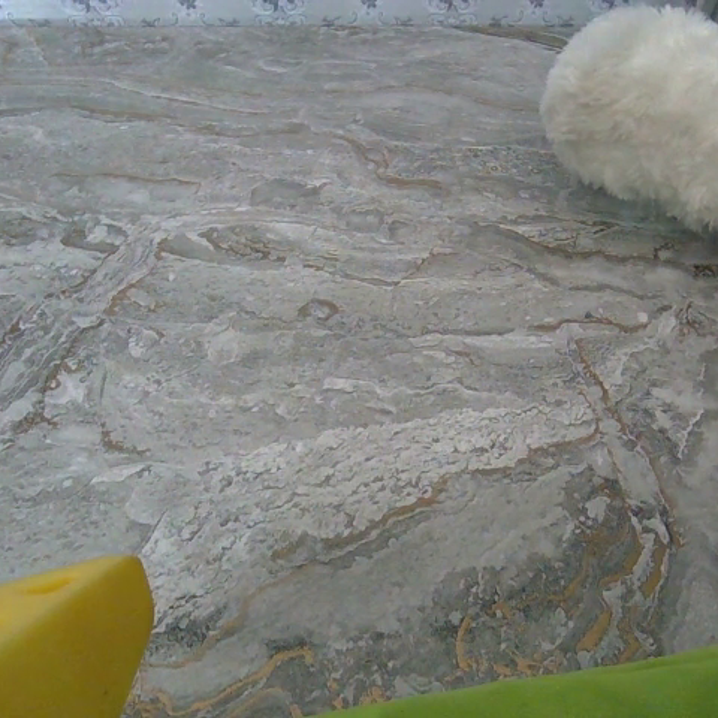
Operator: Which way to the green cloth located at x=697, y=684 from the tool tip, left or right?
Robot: right
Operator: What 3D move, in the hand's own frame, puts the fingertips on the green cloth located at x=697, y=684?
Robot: 5.6 cm to the right, then 4.5 cm down, then 1.4 cm forward
